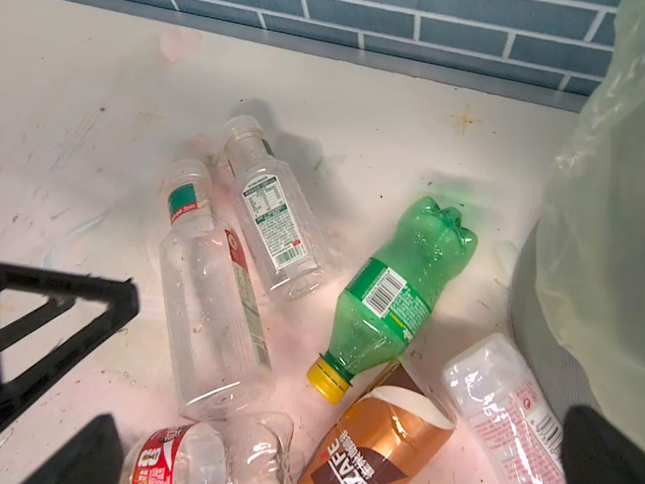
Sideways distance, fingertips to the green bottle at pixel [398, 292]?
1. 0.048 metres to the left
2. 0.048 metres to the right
2.

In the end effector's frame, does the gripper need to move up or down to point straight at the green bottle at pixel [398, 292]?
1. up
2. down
2.

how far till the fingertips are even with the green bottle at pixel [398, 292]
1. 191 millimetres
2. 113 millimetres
1.

